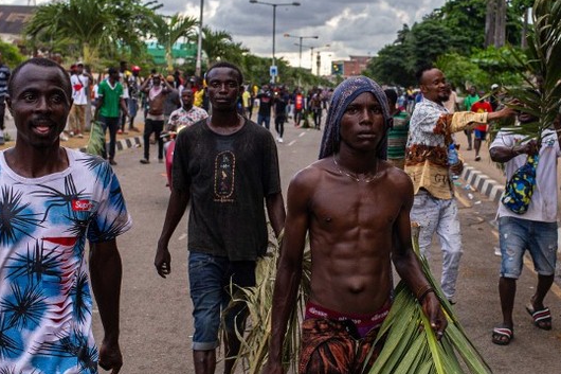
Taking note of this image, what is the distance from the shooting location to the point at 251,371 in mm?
4103

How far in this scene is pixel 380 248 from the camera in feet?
11.3

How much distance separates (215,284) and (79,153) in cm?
188

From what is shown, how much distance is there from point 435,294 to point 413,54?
73.9 metres

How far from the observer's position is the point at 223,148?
509cm

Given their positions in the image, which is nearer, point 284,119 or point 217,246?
point 217,246

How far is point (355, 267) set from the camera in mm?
3419

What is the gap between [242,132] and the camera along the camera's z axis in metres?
5.14

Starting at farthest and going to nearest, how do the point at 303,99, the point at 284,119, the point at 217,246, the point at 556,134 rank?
the point at 303,99 > the point at 284,119 > the point at 556,134 > the point at 217,246

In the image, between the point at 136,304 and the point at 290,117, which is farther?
the point at 290,117

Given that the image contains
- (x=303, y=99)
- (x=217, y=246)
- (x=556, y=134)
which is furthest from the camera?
(x=303, y=99)

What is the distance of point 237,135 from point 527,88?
5.96 feet

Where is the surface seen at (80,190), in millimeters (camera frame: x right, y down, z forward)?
(-586, 10, 3024)

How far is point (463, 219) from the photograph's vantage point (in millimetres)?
13189

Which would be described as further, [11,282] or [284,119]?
[284,119]

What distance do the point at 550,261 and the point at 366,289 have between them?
394cm

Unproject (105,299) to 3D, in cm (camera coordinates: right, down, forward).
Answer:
(-56, 36, 328)

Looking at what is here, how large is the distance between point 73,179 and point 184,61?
6141 cm

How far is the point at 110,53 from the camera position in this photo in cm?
3338

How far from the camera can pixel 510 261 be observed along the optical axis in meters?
6.92

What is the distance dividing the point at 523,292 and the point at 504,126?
8.38 feet

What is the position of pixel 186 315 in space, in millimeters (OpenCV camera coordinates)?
(-684, 940, 7459)

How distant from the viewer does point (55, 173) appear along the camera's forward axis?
118 inches
